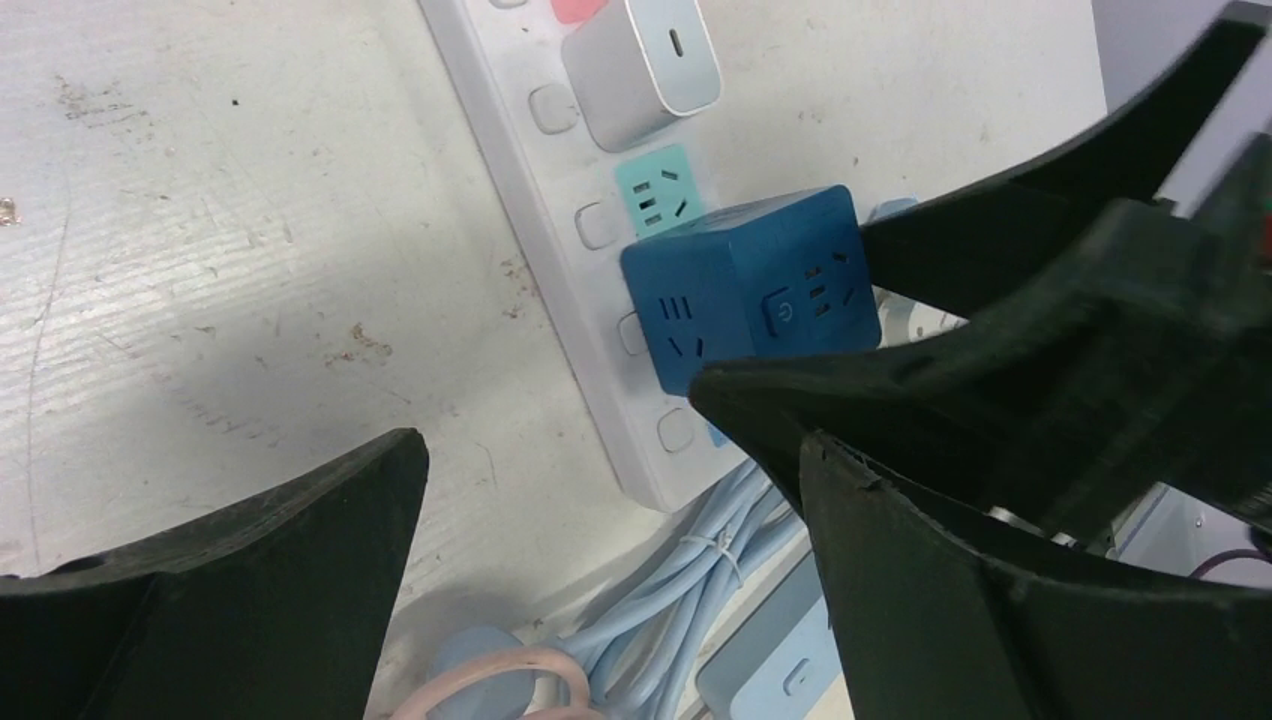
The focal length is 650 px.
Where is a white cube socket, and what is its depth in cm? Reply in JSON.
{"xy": [638, 53], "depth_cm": 19.2}
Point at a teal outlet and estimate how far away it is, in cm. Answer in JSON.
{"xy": [656, 176], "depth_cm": 24.6}
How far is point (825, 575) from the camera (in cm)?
12.9
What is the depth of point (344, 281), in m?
0.215
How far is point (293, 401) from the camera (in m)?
0.208
